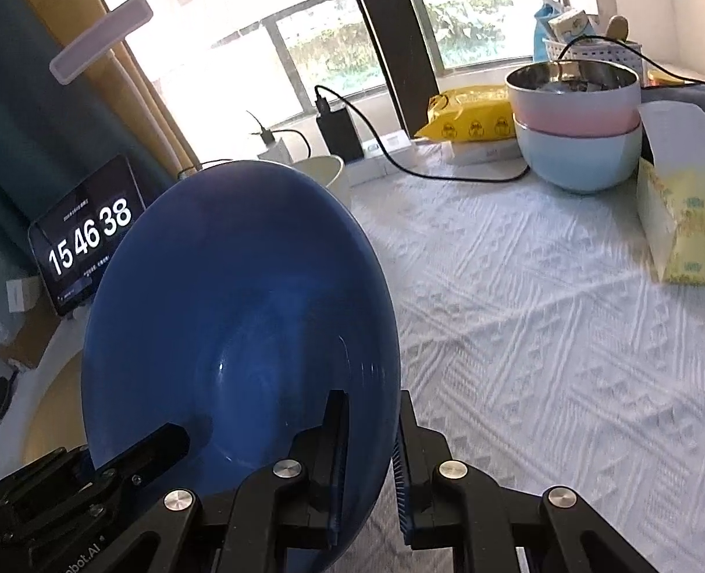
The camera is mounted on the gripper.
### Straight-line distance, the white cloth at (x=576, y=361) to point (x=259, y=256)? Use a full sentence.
Between the white cloth at (x=576, y=361) and point (x=259, y=256), the distance is 179 millimeters.

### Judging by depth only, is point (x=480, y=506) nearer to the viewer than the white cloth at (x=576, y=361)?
yes

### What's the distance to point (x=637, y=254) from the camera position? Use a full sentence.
From where the picture was taken, point (x=637, y=254) is about 195 millimeters away.

